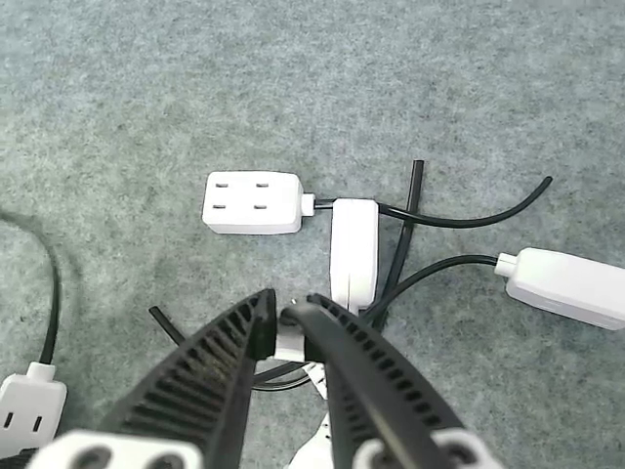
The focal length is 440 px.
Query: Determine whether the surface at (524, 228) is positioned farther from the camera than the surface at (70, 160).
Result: no
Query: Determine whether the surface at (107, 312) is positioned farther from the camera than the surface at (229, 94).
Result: no
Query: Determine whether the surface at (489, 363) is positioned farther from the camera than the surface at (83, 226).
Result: no
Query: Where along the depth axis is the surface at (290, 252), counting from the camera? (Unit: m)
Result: 0.232
